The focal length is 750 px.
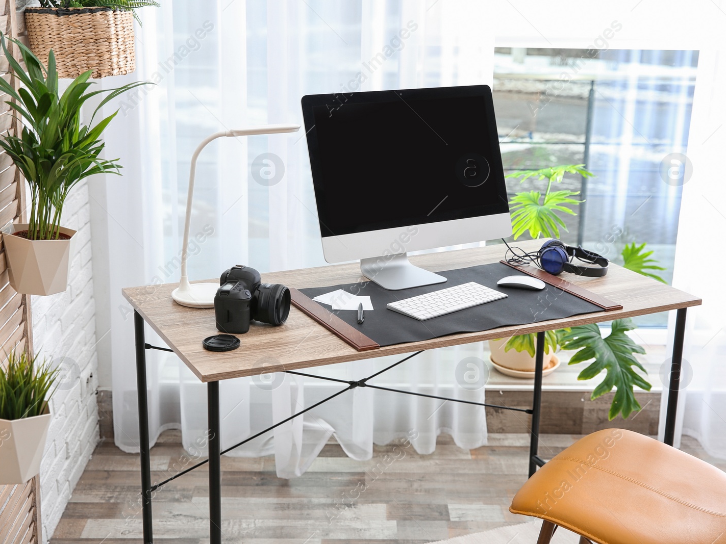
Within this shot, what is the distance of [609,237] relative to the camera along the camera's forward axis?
299cm

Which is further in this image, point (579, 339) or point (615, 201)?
point (615, 201)

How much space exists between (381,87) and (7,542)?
1684 mm

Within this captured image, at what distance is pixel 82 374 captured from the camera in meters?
2.55

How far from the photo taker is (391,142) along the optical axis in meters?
1.86

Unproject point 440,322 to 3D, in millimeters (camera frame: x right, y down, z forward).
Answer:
(172, 114, 1680)

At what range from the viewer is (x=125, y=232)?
251cm

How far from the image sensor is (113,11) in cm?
180

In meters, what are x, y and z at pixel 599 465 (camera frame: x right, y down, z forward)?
(0.51, 0.41, 1.61)

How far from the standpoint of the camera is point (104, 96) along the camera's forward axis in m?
2.33

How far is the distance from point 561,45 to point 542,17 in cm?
13

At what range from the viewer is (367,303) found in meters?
1.79

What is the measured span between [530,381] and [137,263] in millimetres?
1495

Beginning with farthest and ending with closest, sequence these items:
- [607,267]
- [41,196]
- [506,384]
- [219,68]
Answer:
1. [506,384]
2. [219,68]
3. [607,267]
4. [41,196]

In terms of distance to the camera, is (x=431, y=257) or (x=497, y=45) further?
(x=497, y=45)

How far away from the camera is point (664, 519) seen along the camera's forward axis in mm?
1448

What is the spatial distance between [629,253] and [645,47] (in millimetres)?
763

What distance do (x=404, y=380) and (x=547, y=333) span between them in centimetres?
56

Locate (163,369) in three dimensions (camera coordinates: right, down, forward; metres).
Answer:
(-0.73, 0.36, 2.75)

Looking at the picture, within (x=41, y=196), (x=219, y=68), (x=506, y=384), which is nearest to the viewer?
(x=41, y=196)

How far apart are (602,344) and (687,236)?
0.57 m

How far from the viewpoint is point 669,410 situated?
2056 millimetres

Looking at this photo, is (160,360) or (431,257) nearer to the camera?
(431,257)
